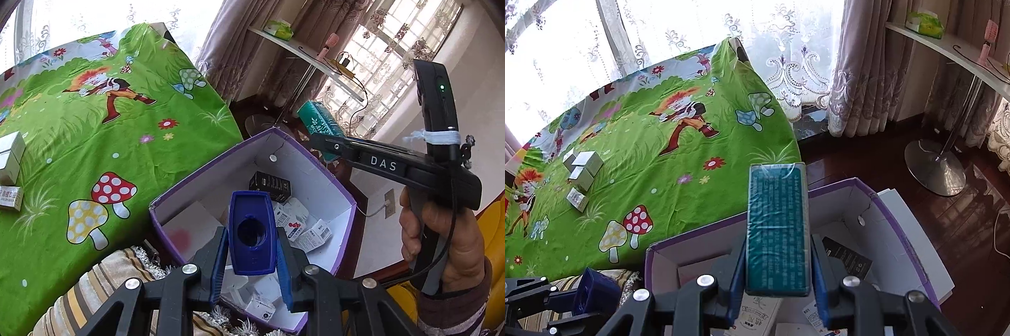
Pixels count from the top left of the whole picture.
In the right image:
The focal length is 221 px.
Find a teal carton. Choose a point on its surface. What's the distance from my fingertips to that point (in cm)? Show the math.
Where the fingertips would meet: at (781, 242), depth ≈ 12.9 cm
Teal carton: at (777, 231), depth ≈ 10.2 cm
Forward = object depth − fingertip depth = 10.2 − 12.9 = -2.7 cm
Right of the fingertips ≈ -0.2 cm
Down from the fingertips ≈ -1.3 cm
Distance = √(forward² + right² + down²) = √((-2.7)² + (-0.2)² + (-1.3)²) = 3.0 cm
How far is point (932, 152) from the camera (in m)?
1.072
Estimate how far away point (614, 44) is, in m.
0.496
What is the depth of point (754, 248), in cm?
9.9
